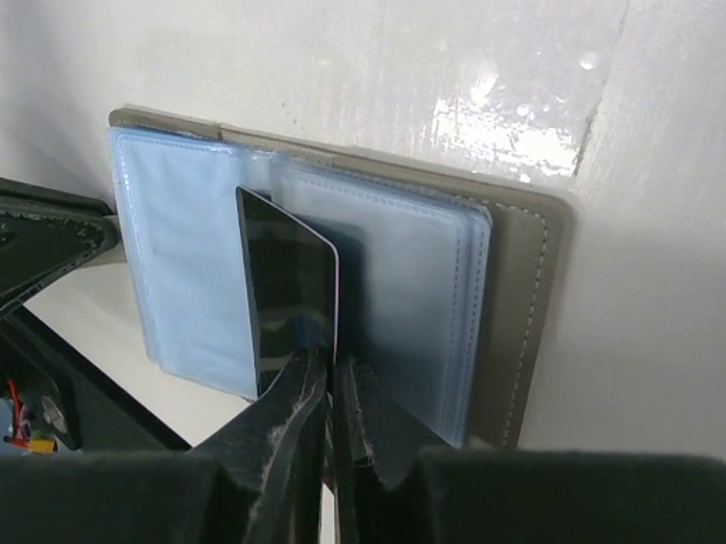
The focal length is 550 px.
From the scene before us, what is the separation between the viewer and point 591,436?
12.8 cm

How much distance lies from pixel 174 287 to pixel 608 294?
0.439 ft

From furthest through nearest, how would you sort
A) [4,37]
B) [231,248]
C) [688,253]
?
[4,37] > [231,248] > [688,253]

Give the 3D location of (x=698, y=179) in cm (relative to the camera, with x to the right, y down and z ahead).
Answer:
(5.8, -1.6, 9.7)

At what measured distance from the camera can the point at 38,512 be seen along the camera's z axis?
3.0 cm

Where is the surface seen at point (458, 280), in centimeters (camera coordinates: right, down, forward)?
(2.1, 0.2, 12.0)

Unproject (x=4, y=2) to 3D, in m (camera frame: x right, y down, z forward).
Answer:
(-0.140, -0.106, 0.212)

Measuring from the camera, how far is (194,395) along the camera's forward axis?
0.24 meters

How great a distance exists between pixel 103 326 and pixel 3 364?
0.16 meters

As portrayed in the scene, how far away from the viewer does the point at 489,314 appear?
12.9cm

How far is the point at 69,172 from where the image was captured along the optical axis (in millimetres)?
233

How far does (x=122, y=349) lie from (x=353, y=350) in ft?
0.58

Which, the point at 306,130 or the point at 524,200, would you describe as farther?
the point at 306,130

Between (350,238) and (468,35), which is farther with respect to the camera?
(350,238)

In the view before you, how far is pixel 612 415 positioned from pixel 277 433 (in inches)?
3.09

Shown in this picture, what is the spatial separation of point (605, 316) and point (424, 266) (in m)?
0.04

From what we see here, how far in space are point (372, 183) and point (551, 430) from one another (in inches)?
2.88

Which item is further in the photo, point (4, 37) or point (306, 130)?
point (4, 37)

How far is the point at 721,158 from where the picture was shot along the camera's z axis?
0.09 m

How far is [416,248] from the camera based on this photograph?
0.12m

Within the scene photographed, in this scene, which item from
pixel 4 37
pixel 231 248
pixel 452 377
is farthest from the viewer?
pixel 4 37

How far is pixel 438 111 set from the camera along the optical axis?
121 mm

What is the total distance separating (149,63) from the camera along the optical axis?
0.569ft
